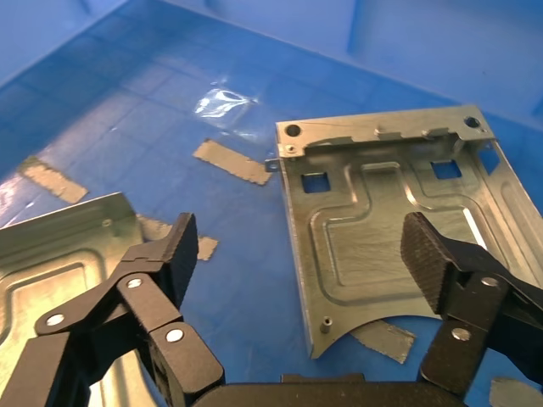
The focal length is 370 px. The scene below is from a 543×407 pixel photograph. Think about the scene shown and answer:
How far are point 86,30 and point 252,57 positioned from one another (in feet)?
0.705

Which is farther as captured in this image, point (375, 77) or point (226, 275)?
point (375, 77)

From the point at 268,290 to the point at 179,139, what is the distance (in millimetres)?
179

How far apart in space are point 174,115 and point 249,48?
0.133 m

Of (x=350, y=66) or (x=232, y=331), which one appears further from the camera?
(x=350, y=66)

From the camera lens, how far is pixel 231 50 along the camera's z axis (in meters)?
0.442

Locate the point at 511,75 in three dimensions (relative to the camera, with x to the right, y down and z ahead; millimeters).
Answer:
(227, -121, 343)

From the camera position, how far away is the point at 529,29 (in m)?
0.306

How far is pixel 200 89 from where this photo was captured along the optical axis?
1.333 ft

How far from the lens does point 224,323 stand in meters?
0.269

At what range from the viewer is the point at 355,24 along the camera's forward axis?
385 mm

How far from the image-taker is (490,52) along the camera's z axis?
33.7cm

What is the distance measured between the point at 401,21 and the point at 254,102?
0.165 meters

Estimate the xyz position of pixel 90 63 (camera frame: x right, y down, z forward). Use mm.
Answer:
(-210, -163, 433)

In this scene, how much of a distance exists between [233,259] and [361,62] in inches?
10.73

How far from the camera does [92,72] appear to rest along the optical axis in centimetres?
42.5

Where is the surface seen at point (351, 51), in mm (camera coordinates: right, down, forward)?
(90, -171, 413)

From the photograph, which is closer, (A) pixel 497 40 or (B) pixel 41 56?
(A) pixel 497 40

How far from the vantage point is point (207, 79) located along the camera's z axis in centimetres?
41.5

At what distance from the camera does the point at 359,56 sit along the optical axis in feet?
1.354

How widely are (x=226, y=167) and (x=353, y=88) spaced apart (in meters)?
0.172
